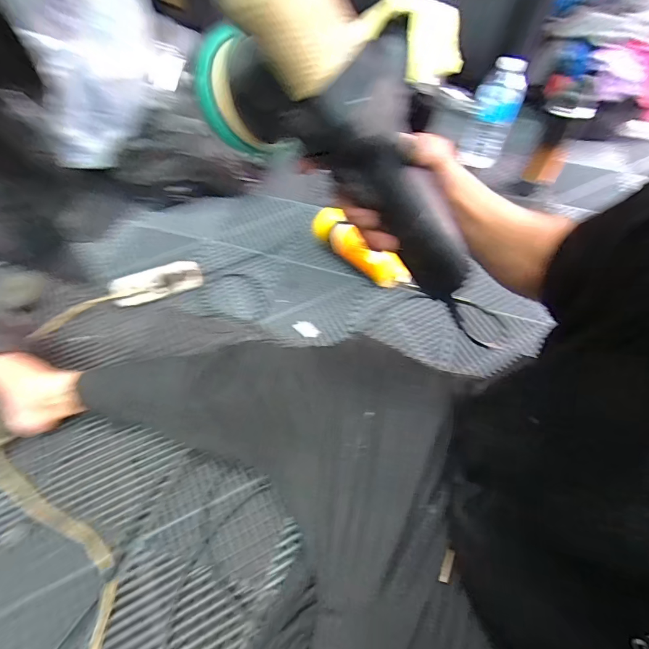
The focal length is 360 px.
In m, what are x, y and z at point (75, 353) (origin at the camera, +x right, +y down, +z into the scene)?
(-0.497, 0.057, 0.717)

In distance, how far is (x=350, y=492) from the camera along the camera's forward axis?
435 mm

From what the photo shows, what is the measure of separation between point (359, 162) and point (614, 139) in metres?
1.242

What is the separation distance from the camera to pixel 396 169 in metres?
0.271

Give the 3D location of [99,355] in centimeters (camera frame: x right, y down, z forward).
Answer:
(-44.7, 6.1, 71.4)

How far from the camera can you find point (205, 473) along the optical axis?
596 mm

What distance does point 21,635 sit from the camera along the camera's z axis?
0.491m

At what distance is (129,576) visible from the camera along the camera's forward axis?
0.518 metres

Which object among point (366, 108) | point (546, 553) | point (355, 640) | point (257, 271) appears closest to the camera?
point (366, 108)

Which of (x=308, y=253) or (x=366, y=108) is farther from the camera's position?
(x=308, y=253)

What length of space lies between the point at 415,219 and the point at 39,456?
2.339ft

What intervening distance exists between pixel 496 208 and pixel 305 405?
32.2 centimetres

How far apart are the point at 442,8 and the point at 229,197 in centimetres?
63.9

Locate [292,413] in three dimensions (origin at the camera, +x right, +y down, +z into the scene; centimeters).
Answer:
(-4.2, 11.7, 47.3)

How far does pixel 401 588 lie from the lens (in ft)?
1.274

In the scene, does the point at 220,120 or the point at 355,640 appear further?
the point at 355,640

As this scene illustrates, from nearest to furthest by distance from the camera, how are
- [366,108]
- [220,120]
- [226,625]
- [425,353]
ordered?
[366,108]
[220,120]
[226,625]
[425,353]

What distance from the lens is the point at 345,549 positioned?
0.411 m

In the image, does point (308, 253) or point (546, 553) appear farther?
point (308, 253)

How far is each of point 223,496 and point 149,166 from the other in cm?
73.8

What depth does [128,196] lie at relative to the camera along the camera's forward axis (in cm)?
89.2

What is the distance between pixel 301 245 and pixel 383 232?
22.25 inches

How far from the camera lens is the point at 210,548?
0.541 meters
